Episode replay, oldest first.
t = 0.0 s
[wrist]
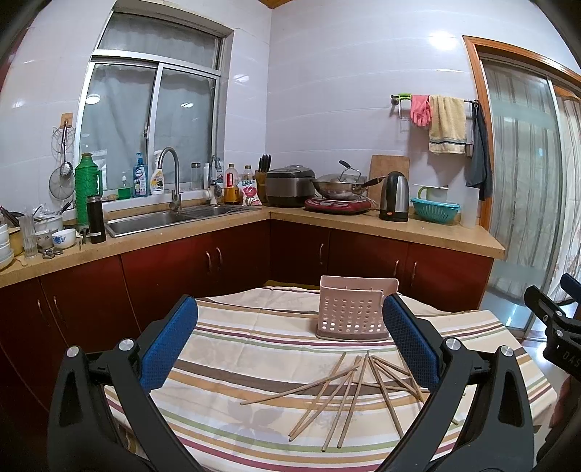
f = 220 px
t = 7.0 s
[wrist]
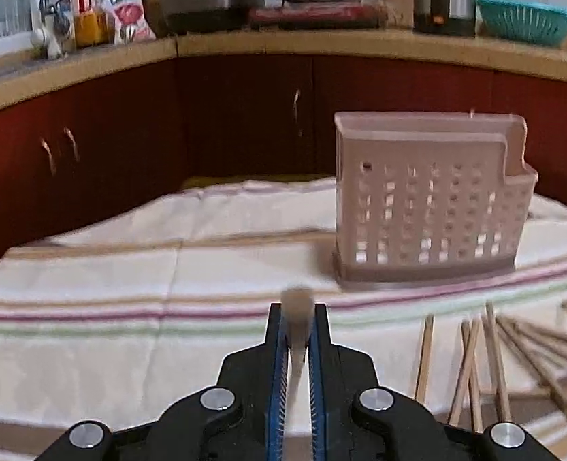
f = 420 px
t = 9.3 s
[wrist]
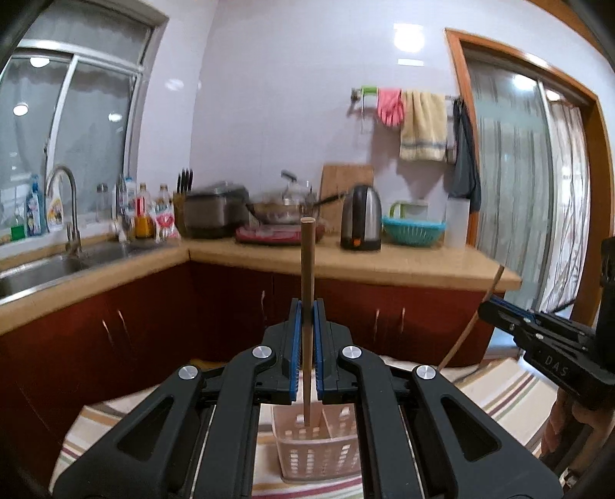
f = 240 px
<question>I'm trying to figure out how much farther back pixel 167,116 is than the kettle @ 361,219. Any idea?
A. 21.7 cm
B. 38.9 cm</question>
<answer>B</answer>
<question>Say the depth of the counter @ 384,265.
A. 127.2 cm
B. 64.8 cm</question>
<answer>B</answer>
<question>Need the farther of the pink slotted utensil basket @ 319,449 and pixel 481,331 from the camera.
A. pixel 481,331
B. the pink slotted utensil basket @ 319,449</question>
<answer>A</answer>
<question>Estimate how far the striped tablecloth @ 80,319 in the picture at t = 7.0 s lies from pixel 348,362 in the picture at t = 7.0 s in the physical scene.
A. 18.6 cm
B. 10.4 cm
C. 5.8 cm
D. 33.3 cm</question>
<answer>D</answer>
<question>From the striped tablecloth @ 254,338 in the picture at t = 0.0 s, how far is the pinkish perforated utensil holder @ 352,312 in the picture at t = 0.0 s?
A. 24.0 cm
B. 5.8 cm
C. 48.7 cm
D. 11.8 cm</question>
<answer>A</answer>
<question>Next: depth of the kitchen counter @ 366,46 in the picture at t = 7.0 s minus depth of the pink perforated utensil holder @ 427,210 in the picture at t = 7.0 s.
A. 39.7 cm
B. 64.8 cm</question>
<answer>A</answer>
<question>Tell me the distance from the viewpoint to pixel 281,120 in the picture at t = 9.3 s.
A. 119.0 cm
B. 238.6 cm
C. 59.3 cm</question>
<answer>A</answer>
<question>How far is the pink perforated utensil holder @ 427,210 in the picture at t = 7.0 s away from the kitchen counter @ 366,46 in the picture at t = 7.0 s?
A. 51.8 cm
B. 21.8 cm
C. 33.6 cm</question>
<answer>A</answer>
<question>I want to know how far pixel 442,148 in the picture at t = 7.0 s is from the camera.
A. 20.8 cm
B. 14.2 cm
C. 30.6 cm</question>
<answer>C</answer>
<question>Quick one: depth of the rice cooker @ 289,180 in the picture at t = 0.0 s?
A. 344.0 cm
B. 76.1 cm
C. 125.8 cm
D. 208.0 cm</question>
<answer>C</answer>
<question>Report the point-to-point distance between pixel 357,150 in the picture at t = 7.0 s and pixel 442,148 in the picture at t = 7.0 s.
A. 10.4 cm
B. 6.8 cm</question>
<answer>B</answer>
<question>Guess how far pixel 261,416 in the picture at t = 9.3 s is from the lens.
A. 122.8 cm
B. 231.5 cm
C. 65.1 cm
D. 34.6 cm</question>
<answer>D</answer>
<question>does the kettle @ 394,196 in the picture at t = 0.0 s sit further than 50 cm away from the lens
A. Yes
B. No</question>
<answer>A</answer>
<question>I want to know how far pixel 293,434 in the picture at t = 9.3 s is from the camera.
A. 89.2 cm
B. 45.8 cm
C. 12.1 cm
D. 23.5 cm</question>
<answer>D</answer>
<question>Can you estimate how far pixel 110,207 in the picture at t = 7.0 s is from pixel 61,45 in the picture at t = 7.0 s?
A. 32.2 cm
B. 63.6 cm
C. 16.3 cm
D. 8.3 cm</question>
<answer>B</answer>
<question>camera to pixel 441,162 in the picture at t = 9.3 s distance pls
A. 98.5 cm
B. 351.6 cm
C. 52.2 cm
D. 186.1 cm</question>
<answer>A</answer>
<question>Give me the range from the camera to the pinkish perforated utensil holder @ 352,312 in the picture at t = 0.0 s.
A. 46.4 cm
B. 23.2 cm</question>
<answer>A</answer>
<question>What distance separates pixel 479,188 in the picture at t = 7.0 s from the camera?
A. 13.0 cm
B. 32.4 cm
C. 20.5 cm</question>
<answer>B</answer>
